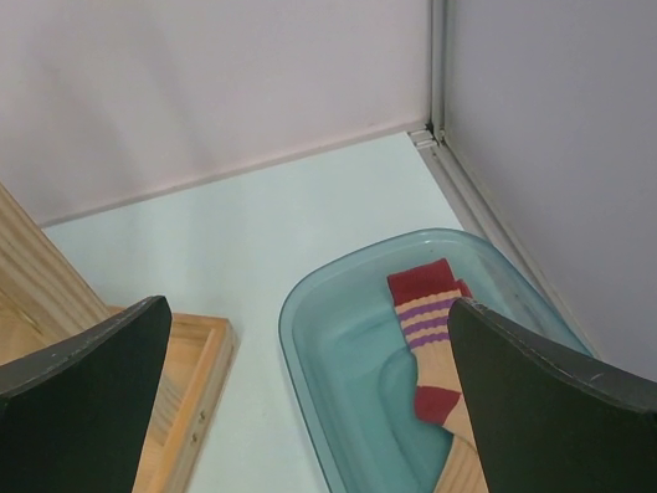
> Given the gripper's current pointing direction, how far ahead of the fingertips is the teal tray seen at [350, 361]?
Around 6.4 inches.
> Which way to the teal tray from the tool tip, left or right?
Right.
